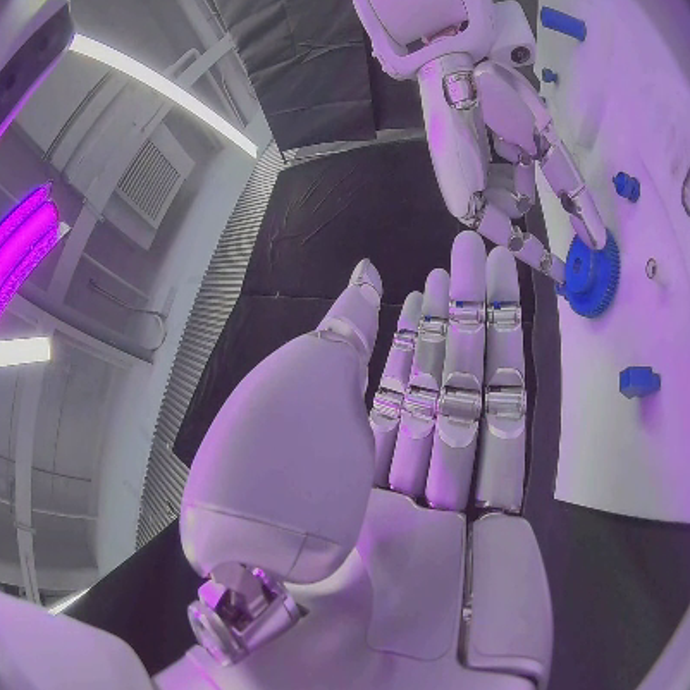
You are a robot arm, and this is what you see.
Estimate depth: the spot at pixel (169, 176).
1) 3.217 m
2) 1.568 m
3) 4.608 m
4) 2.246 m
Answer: 2
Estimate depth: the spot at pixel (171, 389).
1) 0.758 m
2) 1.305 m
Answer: 2
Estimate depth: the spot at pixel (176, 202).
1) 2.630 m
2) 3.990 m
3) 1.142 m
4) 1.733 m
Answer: 4
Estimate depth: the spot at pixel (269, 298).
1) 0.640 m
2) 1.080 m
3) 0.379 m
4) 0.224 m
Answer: 2
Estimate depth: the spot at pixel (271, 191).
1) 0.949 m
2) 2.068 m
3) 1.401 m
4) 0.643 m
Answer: 3
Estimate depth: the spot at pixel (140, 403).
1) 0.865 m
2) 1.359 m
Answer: 2
